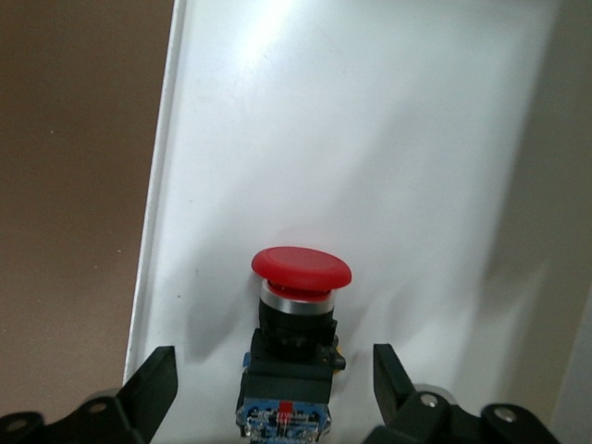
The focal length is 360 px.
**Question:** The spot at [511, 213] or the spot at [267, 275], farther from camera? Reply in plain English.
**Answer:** My answer is the spot at [511, 213].

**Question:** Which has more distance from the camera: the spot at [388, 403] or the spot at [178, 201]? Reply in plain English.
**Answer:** The more distant is the spot at [178, 201].

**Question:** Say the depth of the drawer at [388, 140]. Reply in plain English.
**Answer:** I'd estimate 6.0 inches.

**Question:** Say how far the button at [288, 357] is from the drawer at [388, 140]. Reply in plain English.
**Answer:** Somewhere around 3.9 inches.

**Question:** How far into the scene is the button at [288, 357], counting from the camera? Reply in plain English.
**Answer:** I'd estimate 5.3 inches.

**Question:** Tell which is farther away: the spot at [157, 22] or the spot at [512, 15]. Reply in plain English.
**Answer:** I'd go with the spot at [157, 22].

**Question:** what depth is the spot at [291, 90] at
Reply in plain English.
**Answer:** Around 5.8 inches.

